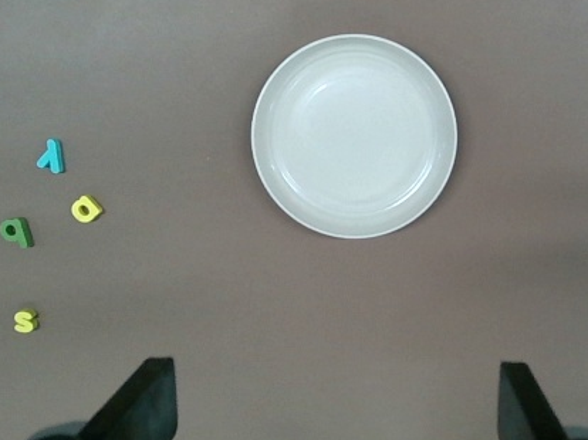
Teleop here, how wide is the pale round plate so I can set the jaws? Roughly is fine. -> Roughly 20 cm.
